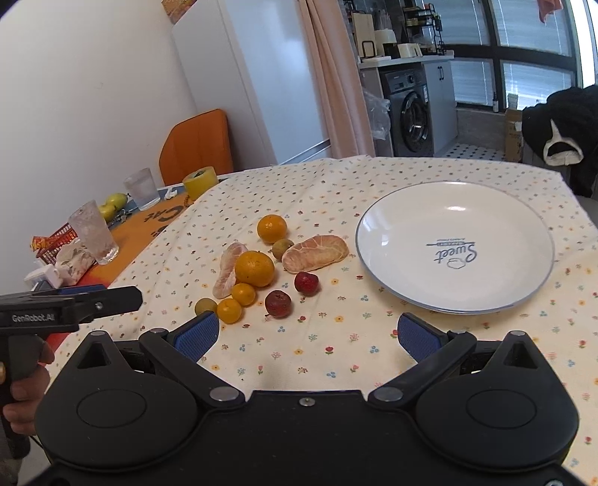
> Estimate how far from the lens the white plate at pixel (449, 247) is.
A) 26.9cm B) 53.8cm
A)
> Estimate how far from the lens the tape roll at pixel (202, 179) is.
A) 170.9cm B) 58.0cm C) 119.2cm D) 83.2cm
B)
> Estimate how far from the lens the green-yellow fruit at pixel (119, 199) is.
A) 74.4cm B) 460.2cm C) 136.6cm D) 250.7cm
A)
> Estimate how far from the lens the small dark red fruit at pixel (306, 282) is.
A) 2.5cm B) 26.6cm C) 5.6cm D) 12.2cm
B)
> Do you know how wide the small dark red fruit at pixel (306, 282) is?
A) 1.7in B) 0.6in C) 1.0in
C)
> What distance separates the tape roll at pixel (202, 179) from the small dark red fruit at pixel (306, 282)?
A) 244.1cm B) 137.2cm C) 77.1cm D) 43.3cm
D)
